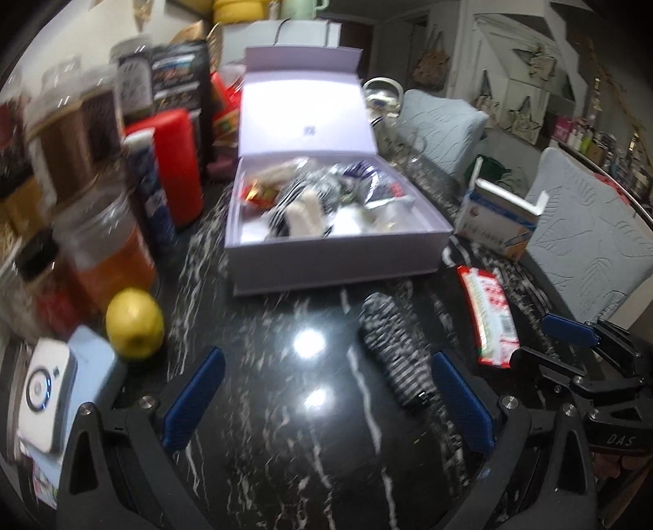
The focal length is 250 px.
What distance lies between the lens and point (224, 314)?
0.694ft

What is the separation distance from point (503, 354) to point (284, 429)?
20.5 centimetres

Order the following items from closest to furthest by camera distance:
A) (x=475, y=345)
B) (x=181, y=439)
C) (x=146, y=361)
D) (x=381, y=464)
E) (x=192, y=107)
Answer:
(x=181, y=439) < (x=381, y=464) < (x=146, y=361) < (x=475, y=345) < (x=192, y=107)

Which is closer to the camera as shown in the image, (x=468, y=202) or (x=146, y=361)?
(x=146, y=361)

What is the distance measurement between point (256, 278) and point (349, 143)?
0.283 meters

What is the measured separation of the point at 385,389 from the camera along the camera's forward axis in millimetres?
175

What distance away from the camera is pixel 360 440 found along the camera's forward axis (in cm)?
14.6

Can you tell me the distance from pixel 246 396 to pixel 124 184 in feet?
0.767

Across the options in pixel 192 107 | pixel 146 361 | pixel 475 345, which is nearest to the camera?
pixel 146 361

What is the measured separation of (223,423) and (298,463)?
0.060 m

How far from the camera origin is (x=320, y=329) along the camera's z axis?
0.211m

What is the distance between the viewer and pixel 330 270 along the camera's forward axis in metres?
0.232

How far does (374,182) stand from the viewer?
0.979ft

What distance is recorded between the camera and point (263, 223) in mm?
305

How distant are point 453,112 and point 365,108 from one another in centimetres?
43.6

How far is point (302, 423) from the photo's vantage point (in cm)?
15.3

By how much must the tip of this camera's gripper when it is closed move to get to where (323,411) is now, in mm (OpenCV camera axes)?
(-1, 62, 30)

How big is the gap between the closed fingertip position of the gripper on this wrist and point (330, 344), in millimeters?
74

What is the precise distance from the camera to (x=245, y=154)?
0.335 m

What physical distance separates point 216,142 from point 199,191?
0.122 metres

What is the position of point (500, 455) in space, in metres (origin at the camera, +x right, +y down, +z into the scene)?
(0.046, 0.047, 0.040)

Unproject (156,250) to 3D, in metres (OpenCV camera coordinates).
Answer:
(-0.207, -0.032, 0.256)

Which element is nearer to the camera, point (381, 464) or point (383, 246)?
point (381, 464)

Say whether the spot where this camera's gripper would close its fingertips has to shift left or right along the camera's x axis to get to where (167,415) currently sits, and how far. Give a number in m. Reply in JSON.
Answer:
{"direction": "left", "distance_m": 0.050}

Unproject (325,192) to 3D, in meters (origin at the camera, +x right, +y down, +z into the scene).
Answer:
(0.001, -0.096, 0.278)

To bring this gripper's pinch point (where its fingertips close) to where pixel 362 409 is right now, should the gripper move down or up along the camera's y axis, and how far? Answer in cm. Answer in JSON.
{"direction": "down", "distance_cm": 6.3}
